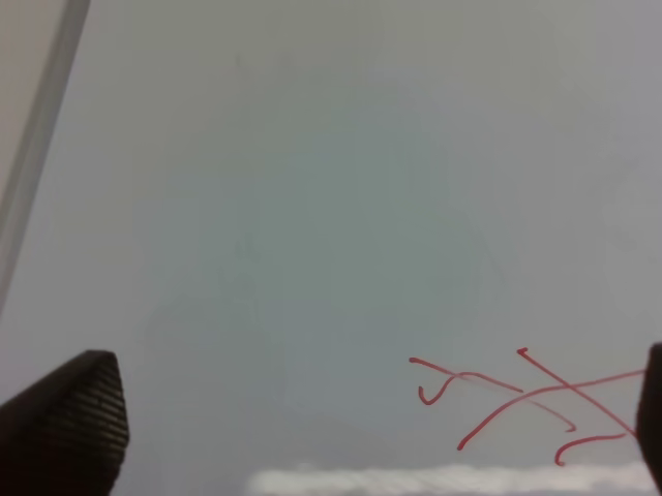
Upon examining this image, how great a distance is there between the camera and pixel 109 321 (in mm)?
370

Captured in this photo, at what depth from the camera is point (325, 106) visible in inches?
18.45

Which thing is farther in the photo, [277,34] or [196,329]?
[277,34]

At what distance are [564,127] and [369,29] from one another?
6.79 inches

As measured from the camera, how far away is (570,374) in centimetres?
37.3

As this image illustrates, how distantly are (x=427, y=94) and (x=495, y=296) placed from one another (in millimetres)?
171

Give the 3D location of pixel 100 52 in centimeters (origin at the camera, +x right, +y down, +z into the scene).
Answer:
(-17.4, -14.6, 48.2)

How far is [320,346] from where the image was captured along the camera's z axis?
14.65 inches

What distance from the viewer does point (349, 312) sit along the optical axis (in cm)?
38.6

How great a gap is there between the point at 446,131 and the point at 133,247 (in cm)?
23.5

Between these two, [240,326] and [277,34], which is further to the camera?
[277,34]

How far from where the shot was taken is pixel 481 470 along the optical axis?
33.7 centimetres

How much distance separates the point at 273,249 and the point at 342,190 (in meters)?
0.066

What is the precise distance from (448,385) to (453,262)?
0.084 m

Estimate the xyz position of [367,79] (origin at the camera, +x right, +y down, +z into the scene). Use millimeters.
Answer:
(29, -127, 486)

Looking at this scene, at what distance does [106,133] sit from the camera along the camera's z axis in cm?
44.2

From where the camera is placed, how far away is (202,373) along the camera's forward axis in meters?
0.357

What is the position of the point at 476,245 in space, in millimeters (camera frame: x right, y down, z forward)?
(97, 1, 417)

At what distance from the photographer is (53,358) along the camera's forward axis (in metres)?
0.353

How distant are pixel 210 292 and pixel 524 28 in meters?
0.344
